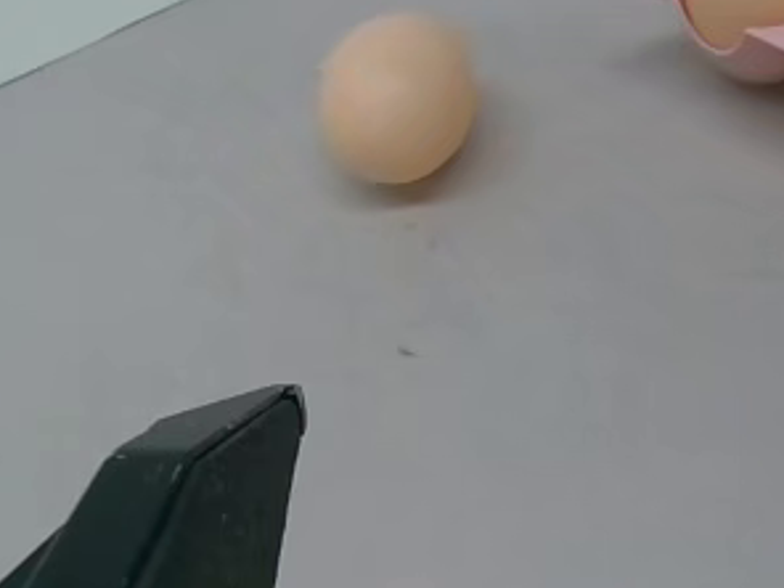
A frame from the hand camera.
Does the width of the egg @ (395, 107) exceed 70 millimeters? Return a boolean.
false

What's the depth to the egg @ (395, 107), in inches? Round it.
9 inches

